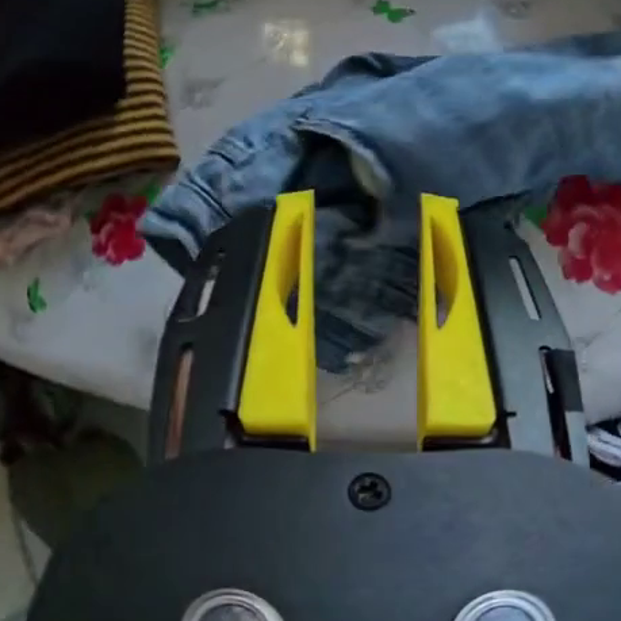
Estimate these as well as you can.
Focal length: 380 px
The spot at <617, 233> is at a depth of 31 cm.
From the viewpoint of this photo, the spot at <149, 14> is 34 cm away.
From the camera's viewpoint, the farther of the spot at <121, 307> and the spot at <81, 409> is the spot at <81, 409>.
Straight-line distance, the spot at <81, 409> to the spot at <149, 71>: 115 cm.
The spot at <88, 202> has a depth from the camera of 37 cm.
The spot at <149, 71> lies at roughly 33 cm from the camera.
